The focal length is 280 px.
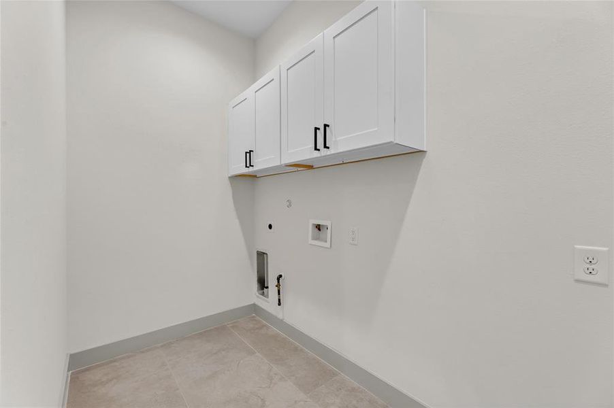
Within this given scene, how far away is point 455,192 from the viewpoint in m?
1.37

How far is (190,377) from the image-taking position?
195 cm

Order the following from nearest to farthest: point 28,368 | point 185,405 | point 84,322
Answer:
point 28,368, point 185,405, point 84,322

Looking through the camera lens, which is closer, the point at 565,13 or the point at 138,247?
the point at 565,13

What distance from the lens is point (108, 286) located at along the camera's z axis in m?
2.20

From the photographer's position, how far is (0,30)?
1.95ft

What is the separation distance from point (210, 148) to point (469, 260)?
231cm

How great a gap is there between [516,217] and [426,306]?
0.63 meters

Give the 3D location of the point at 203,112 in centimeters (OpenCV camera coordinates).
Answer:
(-97, -86, 264)

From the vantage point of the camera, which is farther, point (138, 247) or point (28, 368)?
point (138, 247)

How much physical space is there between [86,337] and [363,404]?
205 cm

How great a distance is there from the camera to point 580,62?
1021 millimetres

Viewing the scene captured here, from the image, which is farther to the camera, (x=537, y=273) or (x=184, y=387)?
(x=184, y=387)

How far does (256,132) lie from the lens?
2.31 meters

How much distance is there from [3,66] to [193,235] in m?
2.11

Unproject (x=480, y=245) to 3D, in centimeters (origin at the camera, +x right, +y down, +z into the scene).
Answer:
(80, 19, 129)

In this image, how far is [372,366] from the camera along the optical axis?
178 centimetres

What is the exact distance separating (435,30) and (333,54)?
54 cm

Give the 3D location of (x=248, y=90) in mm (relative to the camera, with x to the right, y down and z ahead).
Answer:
(-503, -985, 2418)

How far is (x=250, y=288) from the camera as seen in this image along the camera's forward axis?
2973 millimetres

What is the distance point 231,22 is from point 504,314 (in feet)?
10.2

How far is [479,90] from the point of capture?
1286 mm

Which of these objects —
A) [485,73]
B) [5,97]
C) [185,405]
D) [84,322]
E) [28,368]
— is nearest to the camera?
[5,97]
